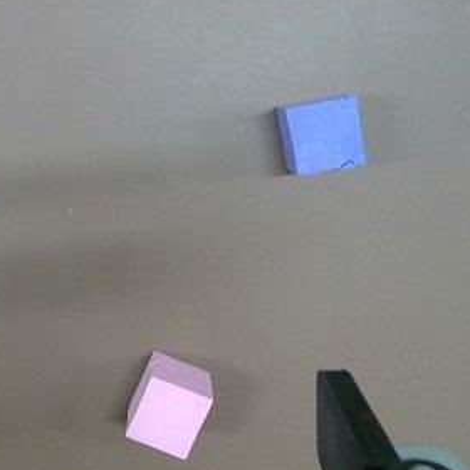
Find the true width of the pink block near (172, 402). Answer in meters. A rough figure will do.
0.06 meters, roughly.
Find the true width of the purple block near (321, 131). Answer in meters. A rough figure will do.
0.07 meters, roughly.
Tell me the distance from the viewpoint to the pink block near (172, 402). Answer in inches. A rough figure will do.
Its depth is about 22 inches.
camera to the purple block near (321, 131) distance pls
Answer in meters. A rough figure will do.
Looks like 0.55 meters.
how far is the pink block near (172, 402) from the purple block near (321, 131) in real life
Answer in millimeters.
approx 269 millimeters
